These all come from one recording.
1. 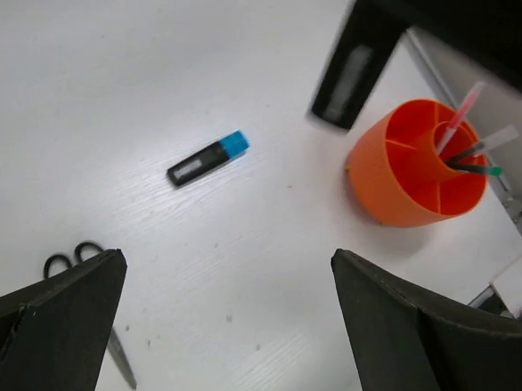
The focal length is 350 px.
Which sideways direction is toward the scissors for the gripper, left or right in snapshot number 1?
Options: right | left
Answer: left
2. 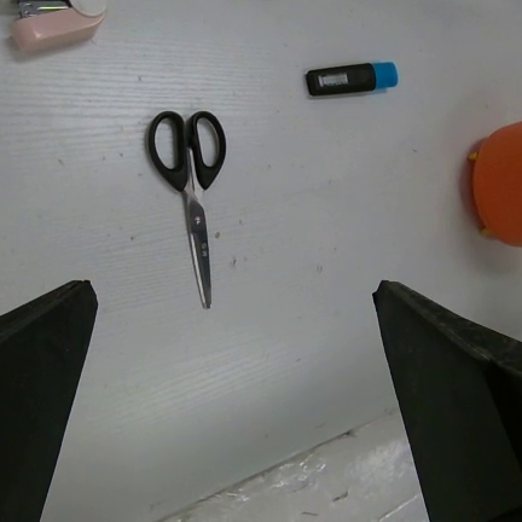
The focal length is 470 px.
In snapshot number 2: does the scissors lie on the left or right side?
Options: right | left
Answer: left
